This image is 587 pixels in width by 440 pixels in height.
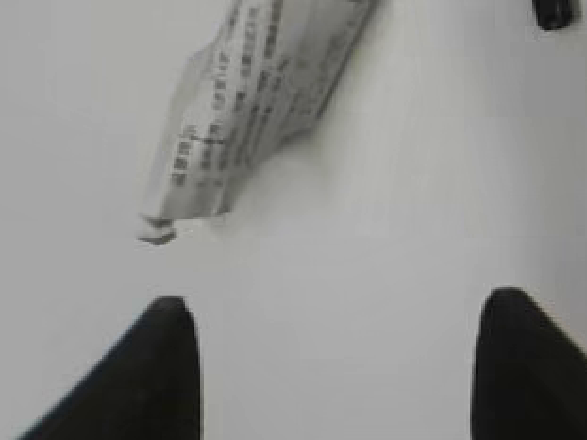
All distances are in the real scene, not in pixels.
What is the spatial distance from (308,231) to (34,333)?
0.285 ft

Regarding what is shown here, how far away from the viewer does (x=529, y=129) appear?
20.5 cm

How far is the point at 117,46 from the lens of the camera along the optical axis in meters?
0.231

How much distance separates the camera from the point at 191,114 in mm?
184

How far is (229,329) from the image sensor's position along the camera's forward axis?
0.797ft

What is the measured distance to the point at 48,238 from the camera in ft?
0.829

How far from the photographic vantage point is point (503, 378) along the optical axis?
0.103m

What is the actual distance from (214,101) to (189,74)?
4.7 cm

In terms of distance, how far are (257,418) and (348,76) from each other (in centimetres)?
9.5

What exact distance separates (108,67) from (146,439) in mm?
153

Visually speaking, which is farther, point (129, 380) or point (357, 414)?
point (357, 414)

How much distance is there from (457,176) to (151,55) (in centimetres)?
8.1

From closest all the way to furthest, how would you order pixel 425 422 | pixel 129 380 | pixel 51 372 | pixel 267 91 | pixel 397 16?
pixel 129 380 → pixel 267 91 → pixel 397 16 → pixel 425 422 → pixel 51 372

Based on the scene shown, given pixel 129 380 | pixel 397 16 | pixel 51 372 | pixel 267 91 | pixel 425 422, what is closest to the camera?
pixel 129 380

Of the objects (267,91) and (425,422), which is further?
(425,422)

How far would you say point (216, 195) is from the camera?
0.190 meters

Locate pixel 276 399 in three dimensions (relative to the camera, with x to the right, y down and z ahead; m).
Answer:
(-0.004, 0.047, 0.245)

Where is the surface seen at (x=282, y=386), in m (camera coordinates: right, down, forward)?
(-0.003, 0.043, 0.243)

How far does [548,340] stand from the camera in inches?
4.02

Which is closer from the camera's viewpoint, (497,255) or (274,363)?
(497,255)

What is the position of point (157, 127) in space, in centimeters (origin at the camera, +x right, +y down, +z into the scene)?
(-3.4, -2.3, 23.3)

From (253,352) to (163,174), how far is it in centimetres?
7.5

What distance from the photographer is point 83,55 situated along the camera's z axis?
23.4 cm
